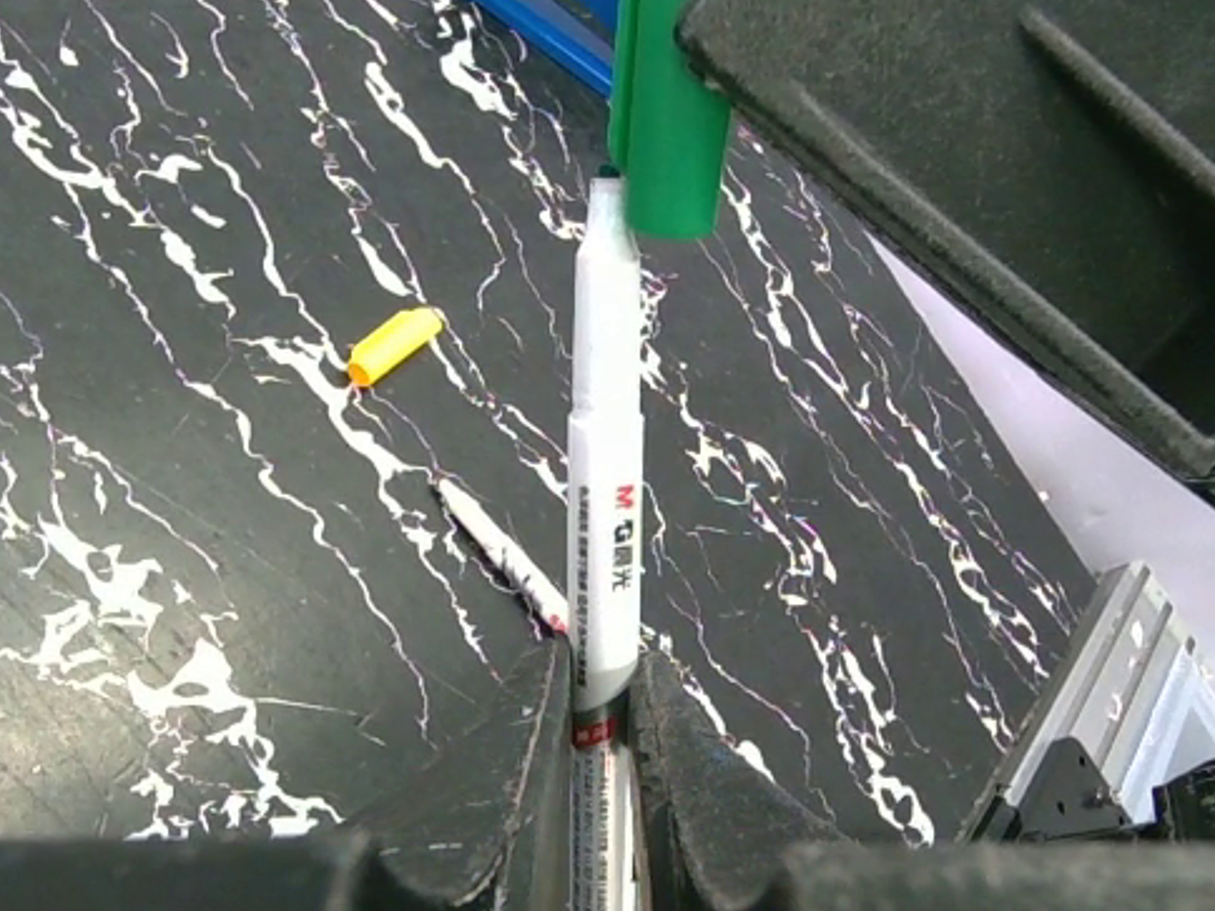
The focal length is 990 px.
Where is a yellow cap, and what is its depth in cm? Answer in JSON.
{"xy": [410, 330], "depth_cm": 35.9}
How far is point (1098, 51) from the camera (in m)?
0.104
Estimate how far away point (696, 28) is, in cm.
9.7
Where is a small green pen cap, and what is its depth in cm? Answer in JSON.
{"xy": [666, 119], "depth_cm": 10.6}
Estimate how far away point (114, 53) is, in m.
0.338
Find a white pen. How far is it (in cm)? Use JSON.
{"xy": [606, 407], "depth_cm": 12.3}
